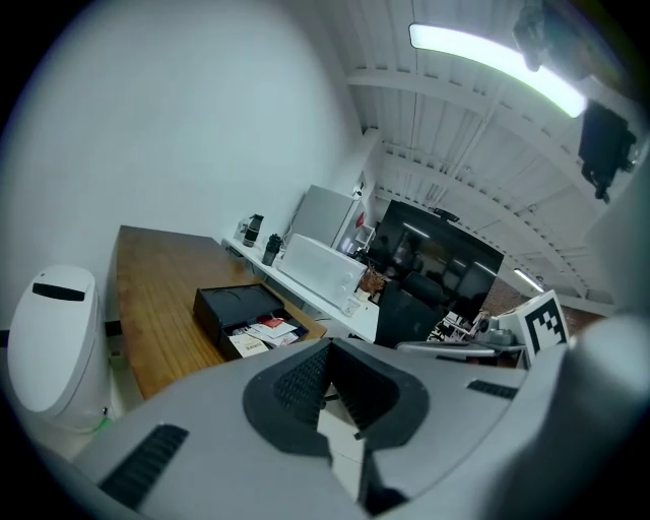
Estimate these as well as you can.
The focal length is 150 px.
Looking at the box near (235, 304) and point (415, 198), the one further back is point (415, 198).
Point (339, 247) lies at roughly 142 cm from the camera.
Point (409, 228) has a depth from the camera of 128 cm.
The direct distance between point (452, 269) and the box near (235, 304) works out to 155 cm.
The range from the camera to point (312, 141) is 123 cm.
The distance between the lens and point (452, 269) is 114 cm.
